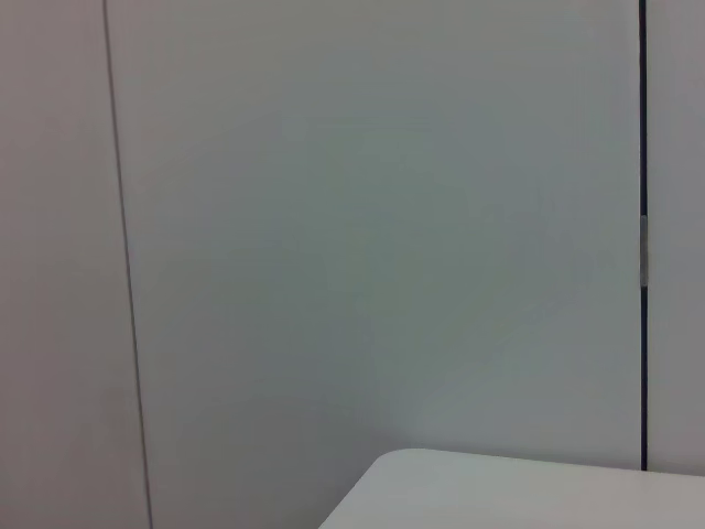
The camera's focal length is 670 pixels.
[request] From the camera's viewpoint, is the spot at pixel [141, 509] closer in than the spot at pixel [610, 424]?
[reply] no
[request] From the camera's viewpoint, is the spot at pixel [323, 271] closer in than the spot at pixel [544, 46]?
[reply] no
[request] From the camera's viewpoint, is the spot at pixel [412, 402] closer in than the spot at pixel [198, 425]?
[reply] yes
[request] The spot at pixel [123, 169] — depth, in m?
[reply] Estimated at 0.571 meters.
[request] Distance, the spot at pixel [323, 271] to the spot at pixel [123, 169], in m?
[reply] My estimate is 0.198 meters.
